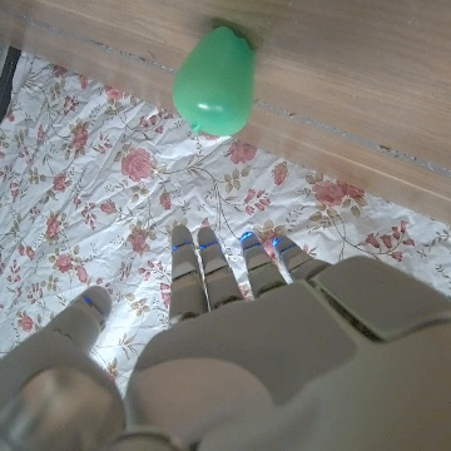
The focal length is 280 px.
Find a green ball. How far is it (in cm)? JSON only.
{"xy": [213, 87], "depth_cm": 22.1}
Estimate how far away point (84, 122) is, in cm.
75.4
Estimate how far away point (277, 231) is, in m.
0.593
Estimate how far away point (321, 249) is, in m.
0.569
